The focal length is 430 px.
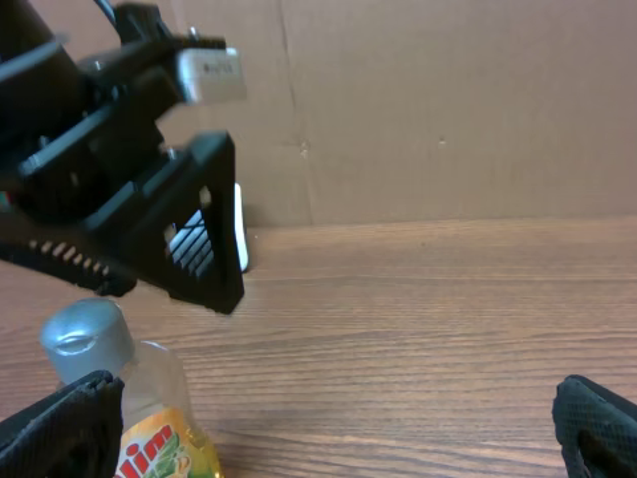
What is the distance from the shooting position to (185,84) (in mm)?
199

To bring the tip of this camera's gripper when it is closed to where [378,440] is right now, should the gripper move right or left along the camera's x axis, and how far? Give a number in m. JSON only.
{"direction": "right", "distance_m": 0.036}

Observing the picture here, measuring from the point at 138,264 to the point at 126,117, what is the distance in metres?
0.05

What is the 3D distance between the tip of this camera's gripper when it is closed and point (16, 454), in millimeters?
59

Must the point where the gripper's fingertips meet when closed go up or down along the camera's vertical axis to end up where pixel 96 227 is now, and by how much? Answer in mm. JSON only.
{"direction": "up", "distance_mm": 38}

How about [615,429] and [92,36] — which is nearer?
[615,429]

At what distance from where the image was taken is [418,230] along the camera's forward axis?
59.5cm

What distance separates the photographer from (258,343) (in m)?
0.42

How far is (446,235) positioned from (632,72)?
0.29m

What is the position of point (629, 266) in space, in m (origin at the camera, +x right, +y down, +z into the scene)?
(0.340, 0.030, 0.444)

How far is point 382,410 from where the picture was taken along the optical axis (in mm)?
321

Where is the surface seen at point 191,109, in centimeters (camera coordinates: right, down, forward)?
(-18.0, -18.5, 62.8)

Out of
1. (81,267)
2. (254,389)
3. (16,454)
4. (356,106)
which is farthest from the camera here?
(356,106)

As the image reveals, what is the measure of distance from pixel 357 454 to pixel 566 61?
0.49 m

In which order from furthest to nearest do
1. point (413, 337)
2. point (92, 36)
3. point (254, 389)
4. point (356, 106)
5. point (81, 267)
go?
point (92, 36) > point (356, 106) > point (413, 337) > point (254, 389) > point (81, 267)

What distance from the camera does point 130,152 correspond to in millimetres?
151

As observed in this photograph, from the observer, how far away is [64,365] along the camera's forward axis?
0.19 m

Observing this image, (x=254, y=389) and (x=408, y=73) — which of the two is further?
(x=408, y=73)

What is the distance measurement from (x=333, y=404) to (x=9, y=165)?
0.27m

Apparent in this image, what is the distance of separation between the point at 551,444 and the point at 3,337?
1.779 feet

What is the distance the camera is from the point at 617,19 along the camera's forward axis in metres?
0.46

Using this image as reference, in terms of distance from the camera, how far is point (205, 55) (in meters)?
0.21

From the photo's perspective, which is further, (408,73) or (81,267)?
(408,73)

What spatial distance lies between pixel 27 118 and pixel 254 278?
1.324 feet

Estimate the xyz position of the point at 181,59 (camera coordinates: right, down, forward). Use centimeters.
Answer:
(-6.1, -8.1, 19.7)

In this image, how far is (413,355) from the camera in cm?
37.1

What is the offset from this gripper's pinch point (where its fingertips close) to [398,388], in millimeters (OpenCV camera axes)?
(58, 84, 244)
